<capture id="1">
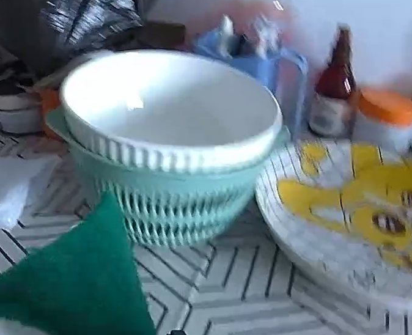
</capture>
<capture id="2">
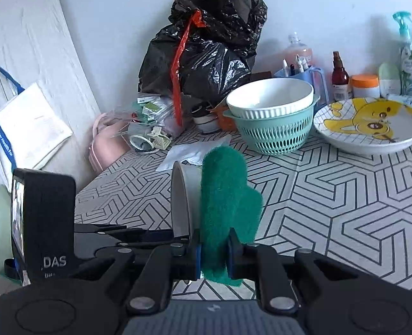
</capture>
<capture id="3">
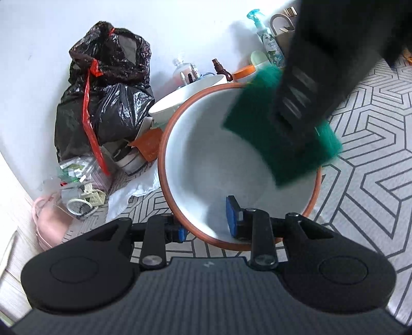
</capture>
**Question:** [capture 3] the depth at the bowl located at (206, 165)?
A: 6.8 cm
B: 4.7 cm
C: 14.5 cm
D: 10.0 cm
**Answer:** C

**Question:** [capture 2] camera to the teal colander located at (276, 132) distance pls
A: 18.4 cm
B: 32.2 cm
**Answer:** B

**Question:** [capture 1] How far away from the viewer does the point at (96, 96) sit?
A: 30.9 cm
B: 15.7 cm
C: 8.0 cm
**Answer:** A

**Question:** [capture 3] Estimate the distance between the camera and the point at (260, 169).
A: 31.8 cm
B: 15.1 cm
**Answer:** B

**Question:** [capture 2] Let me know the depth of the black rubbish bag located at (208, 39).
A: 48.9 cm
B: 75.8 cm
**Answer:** A

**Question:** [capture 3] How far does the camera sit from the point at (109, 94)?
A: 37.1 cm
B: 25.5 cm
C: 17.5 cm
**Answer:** A

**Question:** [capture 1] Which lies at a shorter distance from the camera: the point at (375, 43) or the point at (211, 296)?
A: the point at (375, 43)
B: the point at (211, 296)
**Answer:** B

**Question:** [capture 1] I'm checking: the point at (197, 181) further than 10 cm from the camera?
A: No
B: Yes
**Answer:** B

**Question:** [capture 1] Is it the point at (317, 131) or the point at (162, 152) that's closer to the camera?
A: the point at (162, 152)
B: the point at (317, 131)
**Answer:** A

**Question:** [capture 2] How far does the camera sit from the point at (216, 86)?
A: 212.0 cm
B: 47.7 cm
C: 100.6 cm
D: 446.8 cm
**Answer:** B

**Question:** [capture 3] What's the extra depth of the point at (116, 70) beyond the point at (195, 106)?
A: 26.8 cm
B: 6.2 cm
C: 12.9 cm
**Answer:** A

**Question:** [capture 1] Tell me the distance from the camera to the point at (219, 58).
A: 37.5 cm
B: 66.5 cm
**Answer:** A

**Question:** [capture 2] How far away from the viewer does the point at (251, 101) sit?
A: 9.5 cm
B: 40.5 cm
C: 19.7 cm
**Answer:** B

